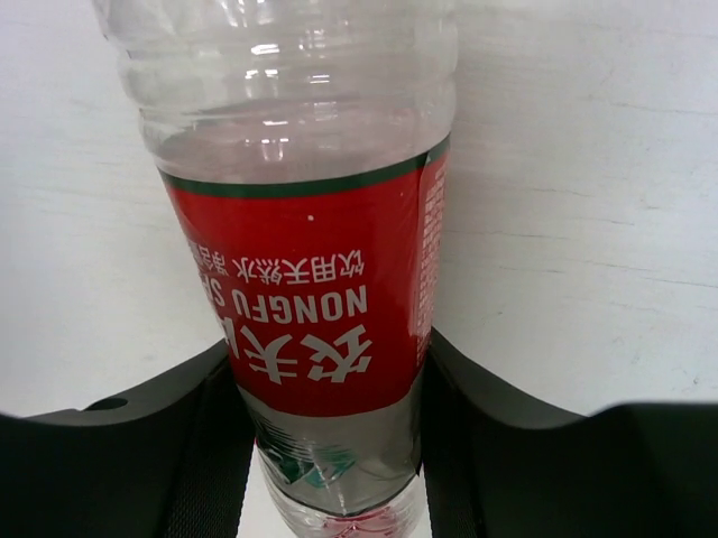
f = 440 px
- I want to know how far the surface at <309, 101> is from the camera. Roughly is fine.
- approximately 3 in
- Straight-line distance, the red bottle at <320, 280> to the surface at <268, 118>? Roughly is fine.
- approximately 1 in
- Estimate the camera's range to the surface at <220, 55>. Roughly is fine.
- approximately 3 in
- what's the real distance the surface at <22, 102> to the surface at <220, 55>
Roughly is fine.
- approximately 5 in
